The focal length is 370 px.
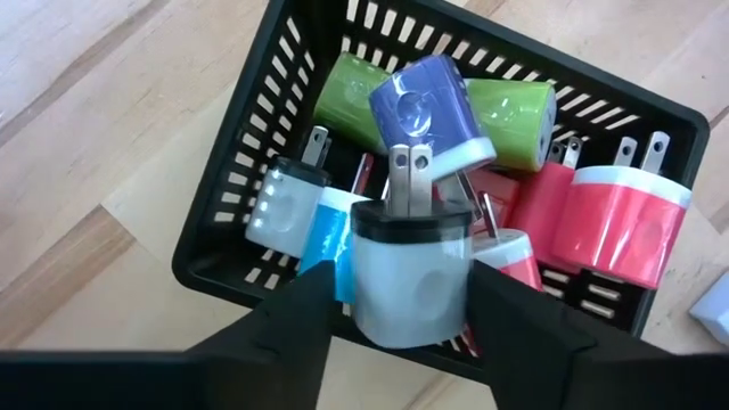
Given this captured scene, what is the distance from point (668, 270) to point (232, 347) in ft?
0.716

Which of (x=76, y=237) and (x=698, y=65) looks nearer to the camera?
(x=76, y=237)

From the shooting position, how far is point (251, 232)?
0.136 meters

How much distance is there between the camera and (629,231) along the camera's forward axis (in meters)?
0.113

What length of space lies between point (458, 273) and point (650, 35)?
0.185 m

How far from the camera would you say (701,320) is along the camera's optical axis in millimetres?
184

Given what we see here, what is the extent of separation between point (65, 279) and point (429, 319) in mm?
161

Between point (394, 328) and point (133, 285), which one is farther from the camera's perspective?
point (133, 285)

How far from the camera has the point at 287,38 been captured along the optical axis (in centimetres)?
12.4

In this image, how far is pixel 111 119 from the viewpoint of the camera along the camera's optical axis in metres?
0.159

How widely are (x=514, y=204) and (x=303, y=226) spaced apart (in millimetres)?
82

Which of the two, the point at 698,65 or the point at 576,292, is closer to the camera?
the point at 576,292

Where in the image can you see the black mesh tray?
[231,205]

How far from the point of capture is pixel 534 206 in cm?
13.7

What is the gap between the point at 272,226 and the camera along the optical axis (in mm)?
136

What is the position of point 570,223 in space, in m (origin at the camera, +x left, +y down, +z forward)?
(-0.069, 0.005, 0.125)

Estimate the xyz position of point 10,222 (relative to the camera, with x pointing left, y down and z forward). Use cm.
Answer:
(15.2, 0.6, 15.6)

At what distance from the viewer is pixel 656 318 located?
7.34 inches
